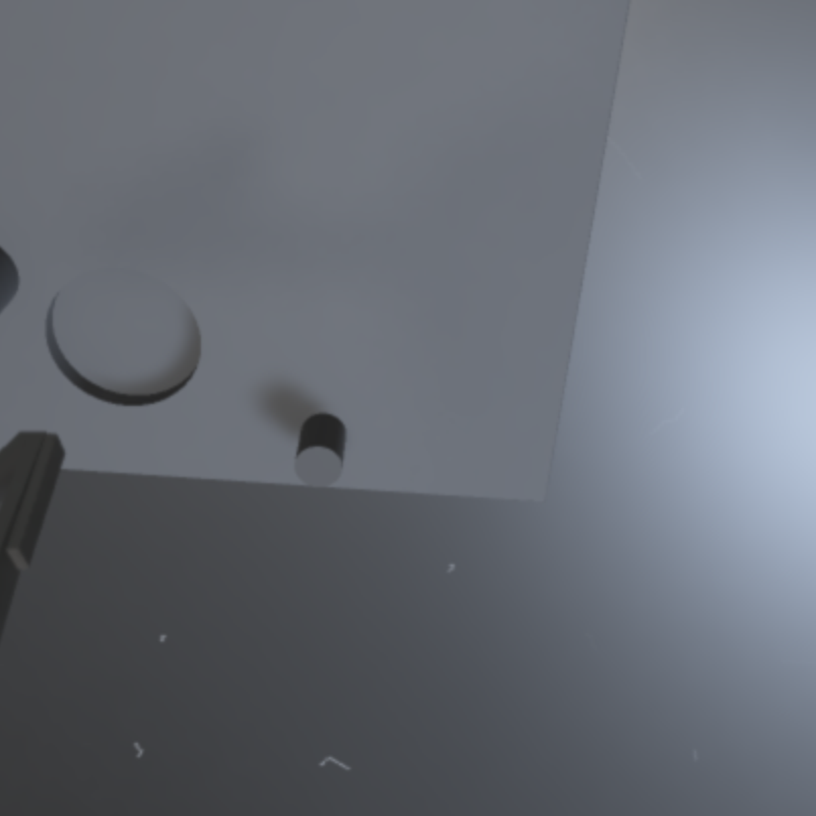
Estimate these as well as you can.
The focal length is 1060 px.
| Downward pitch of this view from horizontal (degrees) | 61 |
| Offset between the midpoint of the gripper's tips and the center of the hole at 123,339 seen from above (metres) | 0.104 |
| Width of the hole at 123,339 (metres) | 0.043 |
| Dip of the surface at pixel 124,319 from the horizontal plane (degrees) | 0 |
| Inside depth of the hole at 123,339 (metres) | 0.007 |
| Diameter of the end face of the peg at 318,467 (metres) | 0.013 |
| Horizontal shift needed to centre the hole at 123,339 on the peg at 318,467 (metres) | 0.063 |
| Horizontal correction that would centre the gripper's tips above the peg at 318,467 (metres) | 0.092 |
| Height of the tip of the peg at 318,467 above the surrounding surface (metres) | 0.019 |
